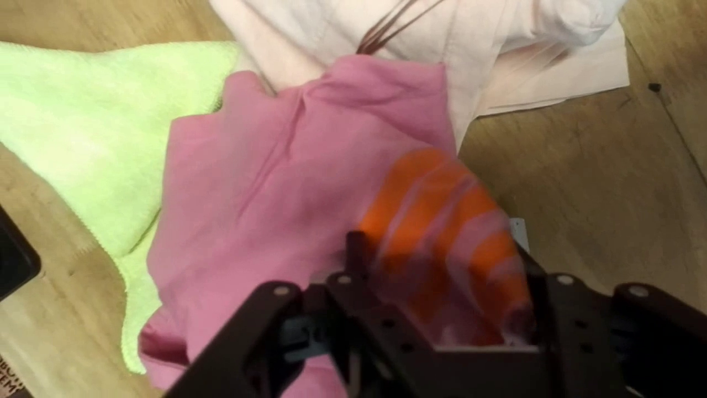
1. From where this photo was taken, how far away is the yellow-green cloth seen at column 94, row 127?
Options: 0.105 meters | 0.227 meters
0.227 meters
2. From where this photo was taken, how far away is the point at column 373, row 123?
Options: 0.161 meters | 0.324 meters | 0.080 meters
0.161 meters
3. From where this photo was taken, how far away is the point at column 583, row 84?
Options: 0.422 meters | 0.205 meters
0.205 meters
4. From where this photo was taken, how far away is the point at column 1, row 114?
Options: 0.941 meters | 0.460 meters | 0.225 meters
0.225 meters
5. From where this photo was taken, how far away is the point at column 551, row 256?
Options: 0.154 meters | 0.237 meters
0.237 meters
